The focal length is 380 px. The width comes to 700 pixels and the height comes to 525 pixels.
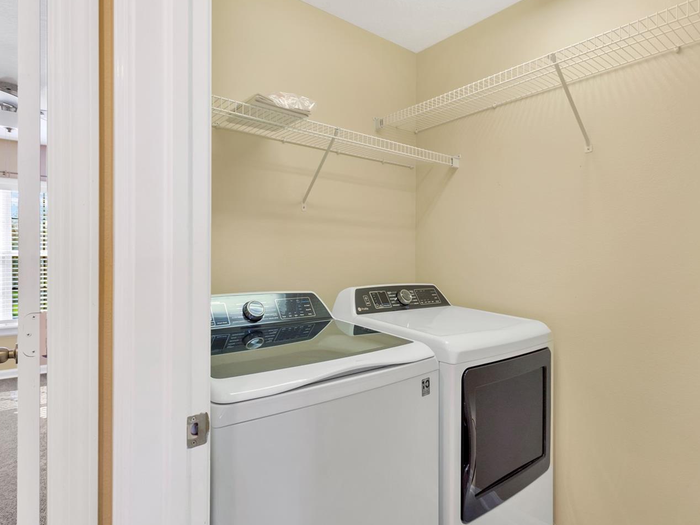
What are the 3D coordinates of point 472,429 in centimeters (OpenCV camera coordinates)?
(41, 56, 127)

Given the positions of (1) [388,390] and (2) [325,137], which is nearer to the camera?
(1) [388,390]

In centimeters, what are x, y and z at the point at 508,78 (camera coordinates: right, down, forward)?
(74, -86, 175)

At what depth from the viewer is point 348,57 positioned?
207 cm

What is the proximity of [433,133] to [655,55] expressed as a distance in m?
1.09

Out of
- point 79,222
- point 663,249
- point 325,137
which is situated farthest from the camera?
point 325,137

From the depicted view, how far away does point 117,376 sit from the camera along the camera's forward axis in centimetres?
74

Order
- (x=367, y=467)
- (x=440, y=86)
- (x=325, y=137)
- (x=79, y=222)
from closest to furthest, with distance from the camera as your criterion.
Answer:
(x=79, y=222) < (x=367, y=467) < (x=325, y=137) < (x=440, y=86)

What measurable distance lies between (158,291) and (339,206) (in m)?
1.41

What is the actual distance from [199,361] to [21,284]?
1.39ft

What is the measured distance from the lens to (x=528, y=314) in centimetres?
177

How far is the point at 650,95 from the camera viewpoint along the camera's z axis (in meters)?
1.39

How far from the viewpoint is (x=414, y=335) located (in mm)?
1395

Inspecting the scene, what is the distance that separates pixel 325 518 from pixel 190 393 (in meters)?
0.50

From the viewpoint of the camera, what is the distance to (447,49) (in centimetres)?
215

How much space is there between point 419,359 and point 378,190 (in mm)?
1226

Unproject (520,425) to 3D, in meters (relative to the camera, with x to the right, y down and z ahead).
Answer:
(0.67, 0.64, 1.47)

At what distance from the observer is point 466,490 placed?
127 centimetres

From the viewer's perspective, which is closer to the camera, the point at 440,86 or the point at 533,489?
the point at 533,489

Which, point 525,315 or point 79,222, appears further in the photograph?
point 525,315

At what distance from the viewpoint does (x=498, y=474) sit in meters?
1.39

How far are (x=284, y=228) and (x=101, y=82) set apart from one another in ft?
3.72

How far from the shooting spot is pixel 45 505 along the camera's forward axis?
2.85 feet
